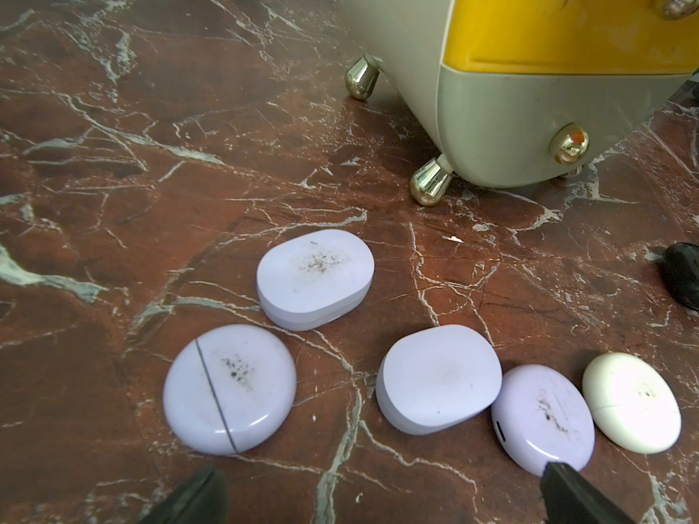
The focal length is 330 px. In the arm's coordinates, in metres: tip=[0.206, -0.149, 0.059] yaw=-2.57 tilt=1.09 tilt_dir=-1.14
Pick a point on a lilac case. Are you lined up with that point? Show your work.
Lilac case: at (543, 425)
Going straight down, the gripper lands at: (348, 494)
Error right in the picture ~ 0.085 m
Error up in the picture ~ 0.026 m
Picture right, in the arm's axes = (cos(yaw), sin(yaw)) = (cos(-2.57), sin(-2.57)) = (-0.841, -0.541)
Picture up, in the arm's axes = (-sin(yaw), cos(yaw)) = (0.541, -0.841)
Move = error right * picture right + error up * picture up = 0.085 * (-0.841, -0.541) + 0.026 * (0.541, -0.841) = (-0.057, -0.068) m
Target = tip + move = (0.206, -0.149) + (-0.057, -0.068) = (0.149, -0.217) m
Distance to move = sqrt((-0.057)**2 + (-0.068)**2) = 0.089 m
Lined up (within 0.02 m)? 0.089 >= 0.02, so no
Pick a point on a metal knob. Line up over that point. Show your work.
Metal knob: at (570, 143)
Going straight down, the gripper lands at: (348, 494)
Error right in the picture ~ 0.119 m
Error up in the picture ~ 0.179 m
Picture right, in the arm's axes = (cos(yaw), sin(yaw)) = (cos(-2.57), sin(-2.57)) = (-0.841, -0.541)
Picture up, in the arm's axes = (-sin(yaw), cos(yaw)) = (0.541, -0.841)
Move = error right * picture right + error up * picture up = 0.119 * (-0.841, -0.541) + 0.179 * (0.541, -0.841) = (-0.003, -0.215) m
Target = tip + move = (0.206, -0.149) + (-0.003, -0.215) = (0.203, -0.364) m
Distance to move = sqrt((-0.003)**2 + (-0.215)**2) = 0.215 m
Lined up already (within 0.02 m)? 0.215 >= 0.02, so no
